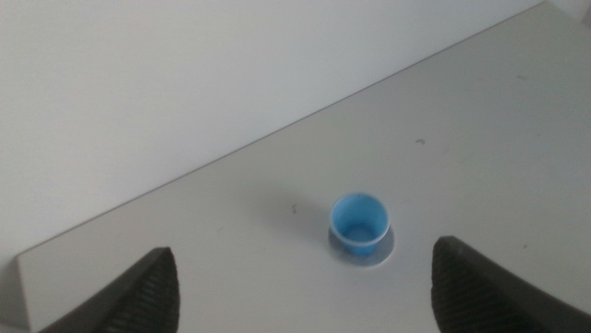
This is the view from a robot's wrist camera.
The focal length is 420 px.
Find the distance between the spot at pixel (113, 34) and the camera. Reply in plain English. Measured from the camera, the spot at pixel (113, 34) is 0.451 metres away.
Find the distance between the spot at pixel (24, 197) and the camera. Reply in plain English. Measured from the camera, the spot at pixel (24, 197) is 0.558 metres away.
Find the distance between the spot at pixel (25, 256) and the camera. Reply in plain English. Measured from the camera, the spot at pixel (25, 256) is 0.631 metres away.
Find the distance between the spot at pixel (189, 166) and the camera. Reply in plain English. Measured from the camera, the spot at pixel (189, 166) is 0.667 metres away.
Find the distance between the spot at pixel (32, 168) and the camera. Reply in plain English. Measured from the camera, the spot at pixel (32, 168) is 0.528 metres away.
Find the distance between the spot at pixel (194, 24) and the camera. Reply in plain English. Measured from the camera, the spot at pixel (194, 24) is 0.487 metres away.
